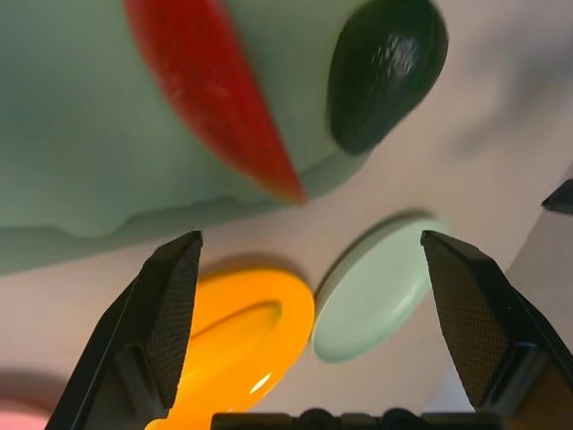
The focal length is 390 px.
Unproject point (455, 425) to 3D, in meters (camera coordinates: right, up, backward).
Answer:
(0.027, -0.033, -0.061)

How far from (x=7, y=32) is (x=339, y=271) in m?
0.29

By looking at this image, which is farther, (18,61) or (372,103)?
(372,103)

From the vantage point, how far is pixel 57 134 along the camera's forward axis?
0.18 metres

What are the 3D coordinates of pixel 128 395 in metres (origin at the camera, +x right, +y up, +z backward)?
(-0.034, -0.039, -0.081)

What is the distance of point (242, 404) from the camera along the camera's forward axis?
0.37 metres

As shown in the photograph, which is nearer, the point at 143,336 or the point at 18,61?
the point at 143,336

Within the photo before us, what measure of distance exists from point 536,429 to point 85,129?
0.20 m

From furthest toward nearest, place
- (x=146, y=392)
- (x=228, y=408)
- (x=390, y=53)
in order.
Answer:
(x=228, y=408), (x=390, y=53), (x=146, y=392)

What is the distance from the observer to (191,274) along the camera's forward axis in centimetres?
11.5

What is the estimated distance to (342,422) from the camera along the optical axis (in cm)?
6.2

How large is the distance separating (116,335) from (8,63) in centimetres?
13.6

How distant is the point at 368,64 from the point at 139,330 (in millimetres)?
190

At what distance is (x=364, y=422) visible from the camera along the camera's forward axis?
6.2 centimetres

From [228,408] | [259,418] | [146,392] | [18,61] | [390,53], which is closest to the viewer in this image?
[259,418]

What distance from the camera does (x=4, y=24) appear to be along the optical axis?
5.78 inches

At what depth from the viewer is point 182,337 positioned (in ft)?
0.34

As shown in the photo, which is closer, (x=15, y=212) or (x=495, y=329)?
(x=495, y=329)

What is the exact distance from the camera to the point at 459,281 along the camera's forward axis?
0.10 meters

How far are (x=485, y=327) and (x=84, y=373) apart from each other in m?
0.09

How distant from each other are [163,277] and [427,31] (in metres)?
0.19

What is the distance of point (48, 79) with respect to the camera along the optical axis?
16.3cm

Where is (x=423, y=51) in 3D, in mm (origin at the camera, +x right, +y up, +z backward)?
(74, 89, -213)
